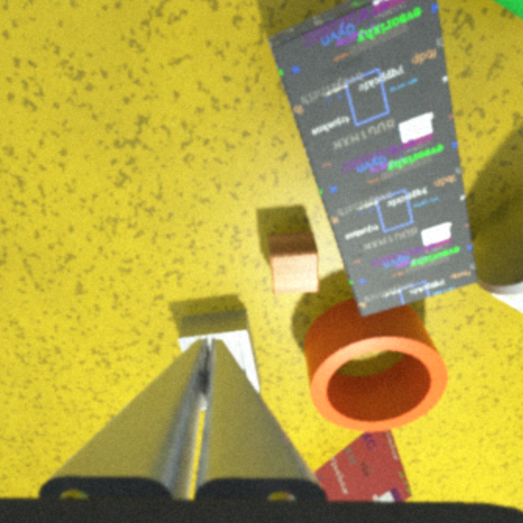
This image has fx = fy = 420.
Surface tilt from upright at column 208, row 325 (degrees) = 0
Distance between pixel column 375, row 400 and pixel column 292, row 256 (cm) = 15.8
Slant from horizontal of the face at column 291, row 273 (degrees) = 0
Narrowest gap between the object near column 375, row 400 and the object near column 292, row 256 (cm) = 3.9
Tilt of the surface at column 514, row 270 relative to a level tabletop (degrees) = 90
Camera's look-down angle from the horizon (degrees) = 59
